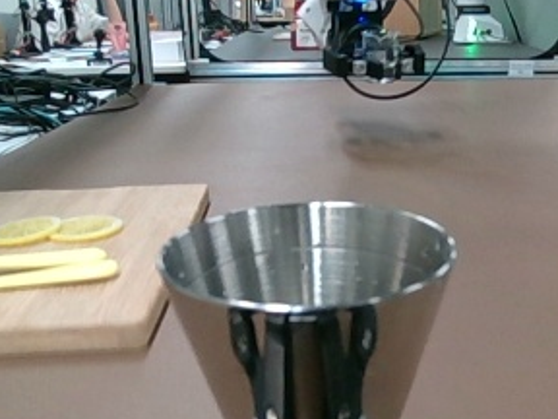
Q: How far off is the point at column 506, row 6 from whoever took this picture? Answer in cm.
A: 292.3 centimetres or so.
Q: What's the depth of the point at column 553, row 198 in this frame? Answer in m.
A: The point at column 553, row 198 sits about 0.714 metres away.
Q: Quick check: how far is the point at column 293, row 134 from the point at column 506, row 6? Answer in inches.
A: Looks like 84.3 inches.
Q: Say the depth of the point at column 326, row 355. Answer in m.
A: The camera is 0.103 metres from the point at column 326, row 355.
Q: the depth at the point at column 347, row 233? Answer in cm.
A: Around 13.8 centimetres.
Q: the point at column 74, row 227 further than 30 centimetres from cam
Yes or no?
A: yes
